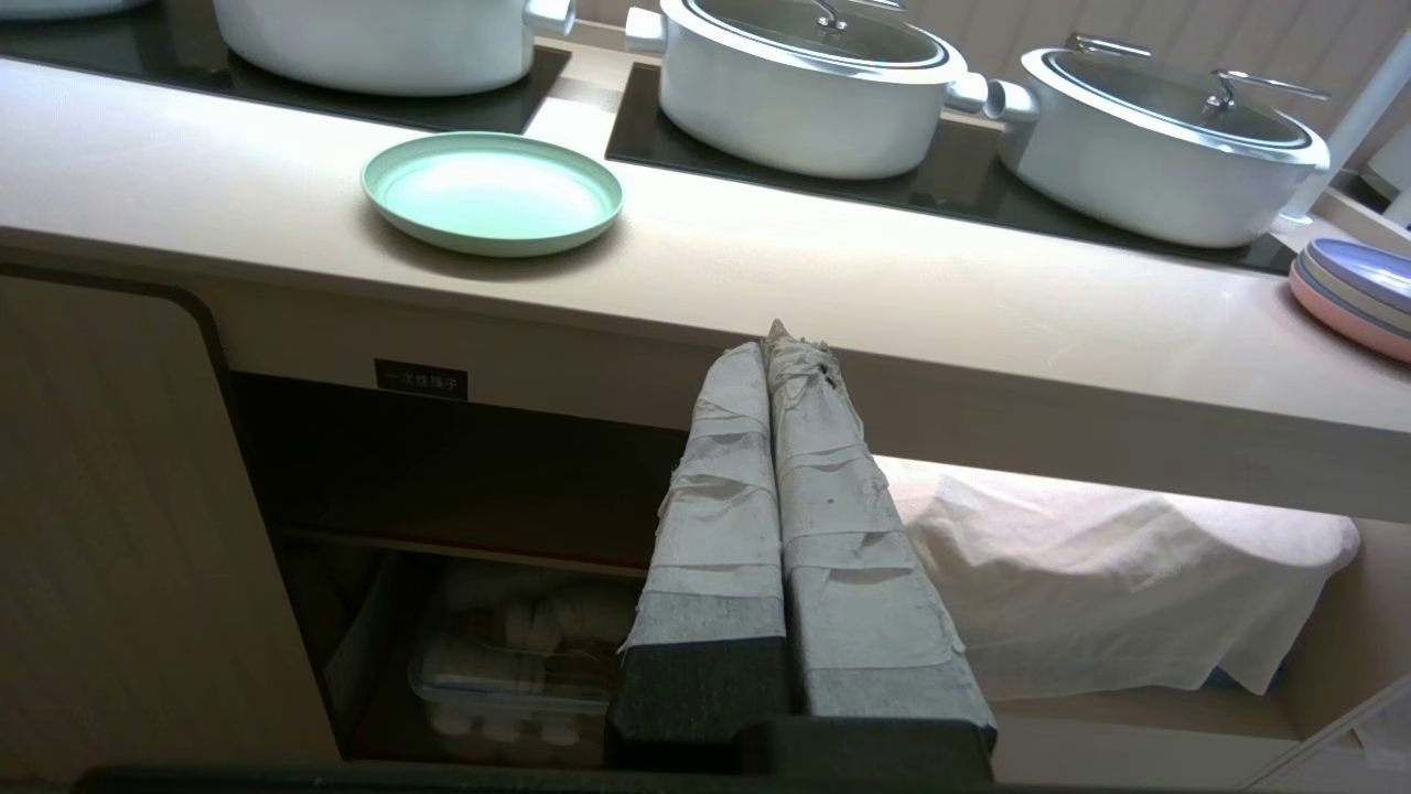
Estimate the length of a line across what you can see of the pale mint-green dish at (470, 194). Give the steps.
Real size ≈ 19.6 cm
Edges: (367, 194), (622, 194)
Apparent size = 622 − 367 = 255 px
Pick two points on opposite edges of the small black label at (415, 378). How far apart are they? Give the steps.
Real size ≈ 6.8 cm
Edges: (376, 373), (467, 386)
Apparent size = √((467 − 376)² + (386 − 373)²) = 92 px
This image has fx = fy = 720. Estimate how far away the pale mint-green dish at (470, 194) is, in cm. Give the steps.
Depth = focal length × real size / apparent size = 720 × 19.6 / 255 = 55.3 cm
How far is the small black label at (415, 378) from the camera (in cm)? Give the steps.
Depth = focal length × real size / apparent size = 720 × 6.8 / 92 = 53.2 cm
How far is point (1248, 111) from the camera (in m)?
0.81
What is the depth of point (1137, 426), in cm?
55.3
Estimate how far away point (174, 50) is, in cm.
74.1
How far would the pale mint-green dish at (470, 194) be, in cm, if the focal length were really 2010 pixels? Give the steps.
Depth = focal length × real size / apparent size = 2010 × 19.6 / 255 = 154.5 cm
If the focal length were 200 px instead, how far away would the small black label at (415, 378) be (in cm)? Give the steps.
Depth = focal length × real size / apparent size = 200 × 6.8 / 92 = 14.8 cm
